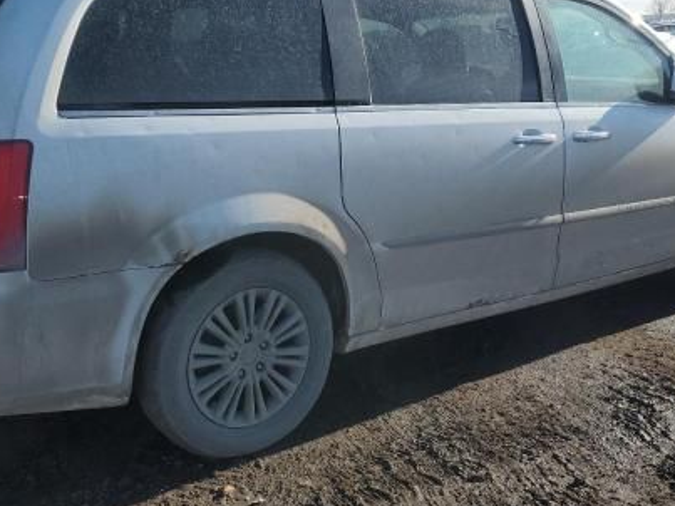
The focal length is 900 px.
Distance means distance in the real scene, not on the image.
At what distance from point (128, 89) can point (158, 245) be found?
1.79 feet

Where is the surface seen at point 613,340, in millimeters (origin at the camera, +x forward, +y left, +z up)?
(4704, -1419, -449)

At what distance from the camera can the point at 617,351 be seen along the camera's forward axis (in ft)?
15.0

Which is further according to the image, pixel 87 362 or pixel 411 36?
pixel 411 36

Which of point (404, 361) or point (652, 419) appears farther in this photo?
point (404, 361)

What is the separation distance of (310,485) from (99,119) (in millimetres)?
1481

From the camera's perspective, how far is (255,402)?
350 centimetres

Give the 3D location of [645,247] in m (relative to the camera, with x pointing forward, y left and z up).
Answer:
(4.78, -1.62, 0.03)

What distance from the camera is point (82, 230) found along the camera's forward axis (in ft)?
9.54

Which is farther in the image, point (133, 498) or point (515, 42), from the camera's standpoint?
point (515, 42)

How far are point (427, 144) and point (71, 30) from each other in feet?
4.88

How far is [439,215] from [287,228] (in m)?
0.77

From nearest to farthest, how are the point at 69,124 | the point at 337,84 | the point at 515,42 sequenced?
the point at 69,124
the point at 337,84
the point at 515,42

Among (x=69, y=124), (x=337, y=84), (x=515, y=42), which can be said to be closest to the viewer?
(x=69, y=124)

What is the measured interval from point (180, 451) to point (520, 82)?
2.22 metres

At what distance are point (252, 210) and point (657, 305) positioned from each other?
9.91 feet

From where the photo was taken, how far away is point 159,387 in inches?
127

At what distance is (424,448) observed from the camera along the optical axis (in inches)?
140

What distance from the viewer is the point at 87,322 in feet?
9.83

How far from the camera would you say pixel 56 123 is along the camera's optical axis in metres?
2.88

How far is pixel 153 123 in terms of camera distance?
3053 mm

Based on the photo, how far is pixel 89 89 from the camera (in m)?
2.98

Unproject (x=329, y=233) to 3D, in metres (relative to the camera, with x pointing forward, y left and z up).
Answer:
(3.43, 0.03, 0.07)
